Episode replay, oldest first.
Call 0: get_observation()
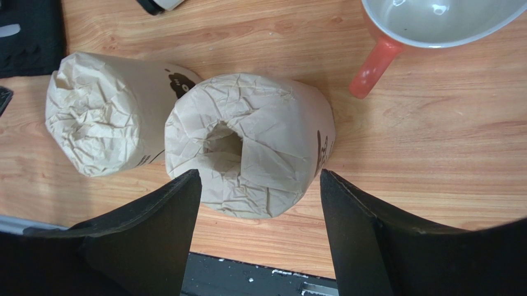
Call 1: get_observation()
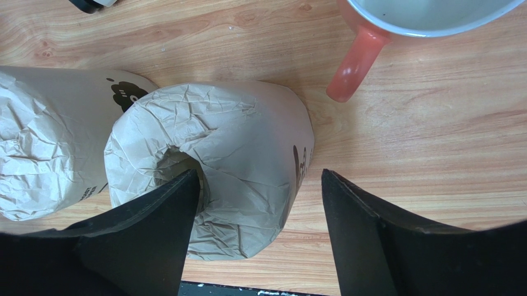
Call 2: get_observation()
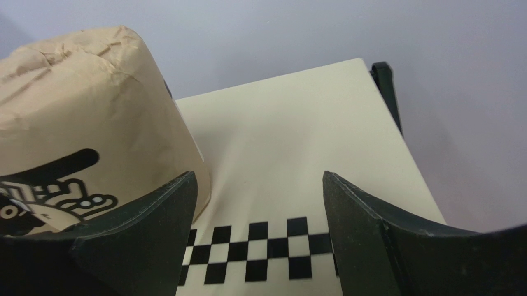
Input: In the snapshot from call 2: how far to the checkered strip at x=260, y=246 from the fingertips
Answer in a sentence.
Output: The straight-line distance between the gripper tips and the checkered strip at x=260, y=246 is 1.7 in.
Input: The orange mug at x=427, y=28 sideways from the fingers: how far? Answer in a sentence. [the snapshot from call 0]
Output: To be in line with the orange mug at x=427, y=28, the fingertips should slide 5.3 in right.
